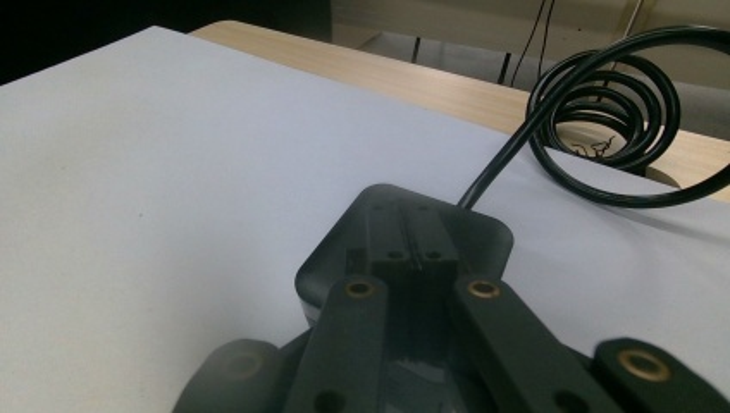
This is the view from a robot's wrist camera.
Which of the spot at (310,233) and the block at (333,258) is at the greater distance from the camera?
spot at (310,233)

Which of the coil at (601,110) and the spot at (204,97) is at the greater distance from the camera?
spot at (204,97)

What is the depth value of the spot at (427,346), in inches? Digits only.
3.2

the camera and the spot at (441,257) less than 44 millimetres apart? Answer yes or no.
No.

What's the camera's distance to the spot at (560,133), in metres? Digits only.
0.292

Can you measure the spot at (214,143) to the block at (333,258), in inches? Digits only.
7.9

